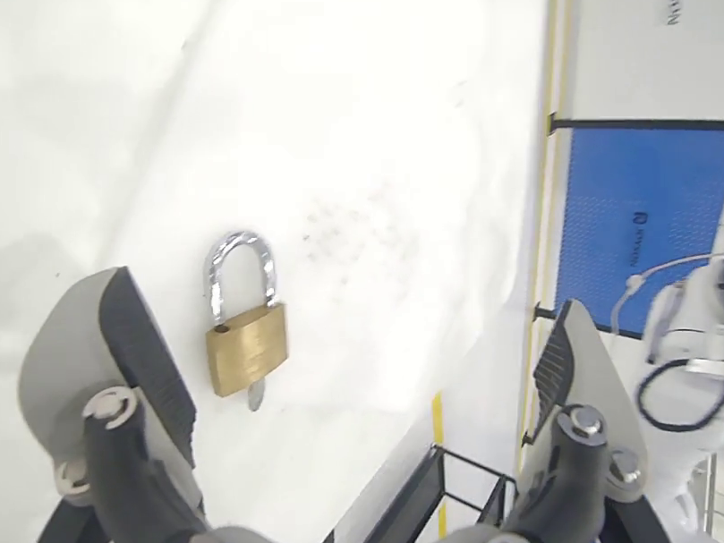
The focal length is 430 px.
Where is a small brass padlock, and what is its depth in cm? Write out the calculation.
Location: (243, 345)
Edges: (213, 322), (284, 318)
Size in the image = √((284 - 213)² + (322 - 318)²) = 71 px
True size ≈ 3.7 cm
Distance from the camera = focal length × true size / size in the image = 430 × 3.7 / 71 = 22.4 cm
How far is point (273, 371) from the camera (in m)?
0.25
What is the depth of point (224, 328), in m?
0.20
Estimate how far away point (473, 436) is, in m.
3.40
